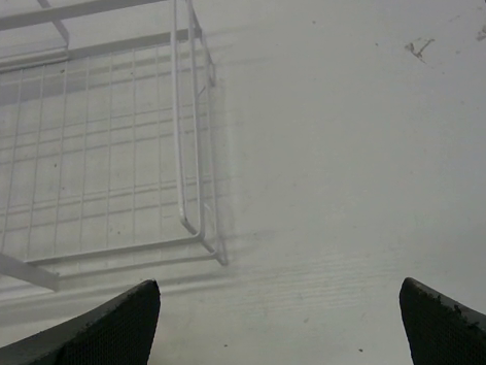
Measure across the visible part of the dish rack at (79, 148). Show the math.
True size ≈ 26.9 cm
Opposite edges: (69, 4), (85, 273)
Size in pixels = √((85 - 69)² + (273 - 4)²) = 269 px
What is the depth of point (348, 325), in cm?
38.1
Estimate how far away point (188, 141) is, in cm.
46.0
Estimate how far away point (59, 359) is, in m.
0.09
